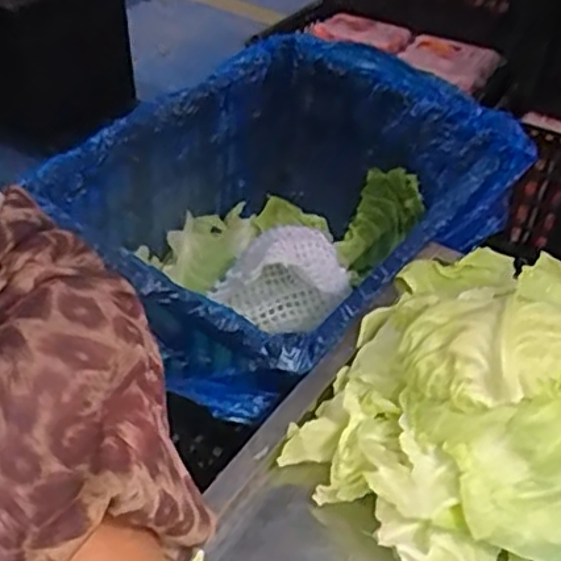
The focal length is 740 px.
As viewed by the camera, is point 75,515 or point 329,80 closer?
point 75,515

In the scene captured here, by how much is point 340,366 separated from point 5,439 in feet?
1.115

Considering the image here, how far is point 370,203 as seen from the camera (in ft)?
3.361

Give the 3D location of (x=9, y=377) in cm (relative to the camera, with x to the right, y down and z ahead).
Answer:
(-10.6, 3.8, 28.7)

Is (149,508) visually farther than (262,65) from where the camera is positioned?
No

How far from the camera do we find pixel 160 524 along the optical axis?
0.274 meters

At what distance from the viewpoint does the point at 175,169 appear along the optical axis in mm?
862

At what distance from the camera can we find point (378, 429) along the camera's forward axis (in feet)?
1.702

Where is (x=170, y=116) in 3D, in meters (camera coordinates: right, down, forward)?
(-0.123, -0.183, 0.826)

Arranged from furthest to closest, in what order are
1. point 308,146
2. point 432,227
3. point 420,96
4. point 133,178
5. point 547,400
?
point 308,146 → point 420,96 → point 133,178 → point 432,227 → point 547,400

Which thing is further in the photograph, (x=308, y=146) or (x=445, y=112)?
(x=308, y=146)

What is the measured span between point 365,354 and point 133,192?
371 millimetres

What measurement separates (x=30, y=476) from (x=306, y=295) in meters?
0.541

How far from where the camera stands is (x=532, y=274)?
1.906ft

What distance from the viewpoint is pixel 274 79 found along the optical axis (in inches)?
38.22

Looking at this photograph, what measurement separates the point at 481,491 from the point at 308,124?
0.634m

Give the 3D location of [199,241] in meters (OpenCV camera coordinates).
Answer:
(-0.099, -0.047, 0.903)

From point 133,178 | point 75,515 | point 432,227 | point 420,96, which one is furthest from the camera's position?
point 420,96

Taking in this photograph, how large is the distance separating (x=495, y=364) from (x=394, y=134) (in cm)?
52.3

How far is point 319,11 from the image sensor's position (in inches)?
63.04

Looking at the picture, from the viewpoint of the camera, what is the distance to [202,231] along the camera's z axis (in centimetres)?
91.4

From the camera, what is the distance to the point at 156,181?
0.843 metres

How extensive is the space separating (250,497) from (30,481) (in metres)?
0.264
